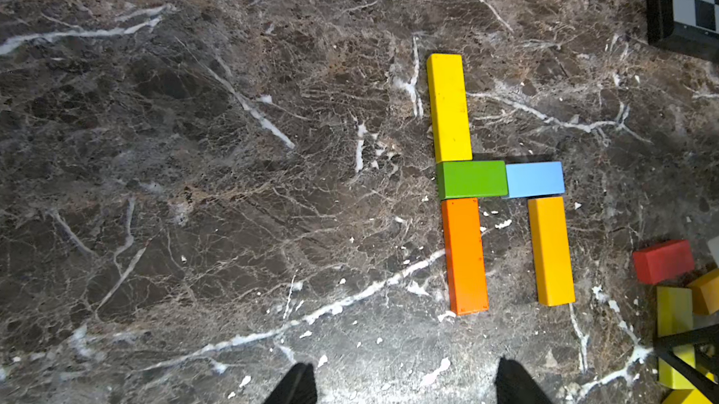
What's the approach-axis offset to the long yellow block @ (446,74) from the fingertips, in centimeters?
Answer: 24.1 centimeters
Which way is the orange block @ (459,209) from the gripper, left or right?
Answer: right
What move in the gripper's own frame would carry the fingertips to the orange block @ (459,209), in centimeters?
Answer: right by 5.0 centimeters, down by 5.4 centimeters, forward by 18.1 centimeters
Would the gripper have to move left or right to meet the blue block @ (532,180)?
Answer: right
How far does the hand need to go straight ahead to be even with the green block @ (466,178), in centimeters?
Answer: 19.5 centimeters
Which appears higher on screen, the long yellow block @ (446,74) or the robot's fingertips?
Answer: the long yellow block @ (446,74)
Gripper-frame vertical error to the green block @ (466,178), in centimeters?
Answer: down by 3.4 centimeters
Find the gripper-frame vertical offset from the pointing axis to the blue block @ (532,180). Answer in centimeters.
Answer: down by 4.3 centimeters
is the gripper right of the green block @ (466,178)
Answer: no
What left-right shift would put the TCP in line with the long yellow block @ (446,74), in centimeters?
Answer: right by 4.0 centimeters
